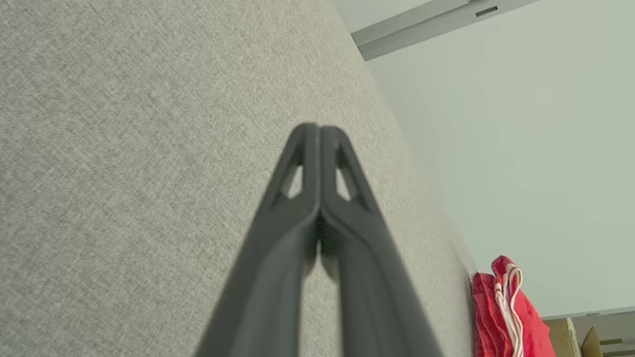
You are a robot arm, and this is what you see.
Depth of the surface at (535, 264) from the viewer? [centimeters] I'd estimate 124.0 centimeters.
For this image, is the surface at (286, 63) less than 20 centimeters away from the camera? no
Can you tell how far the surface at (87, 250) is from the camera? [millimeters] Around 157 millimeters.
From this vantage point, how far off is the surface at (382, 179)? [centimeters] Its depth is about 40.9 centimeters.
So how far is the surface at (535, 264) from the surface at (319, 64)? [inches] Approximately 43.2 inches.
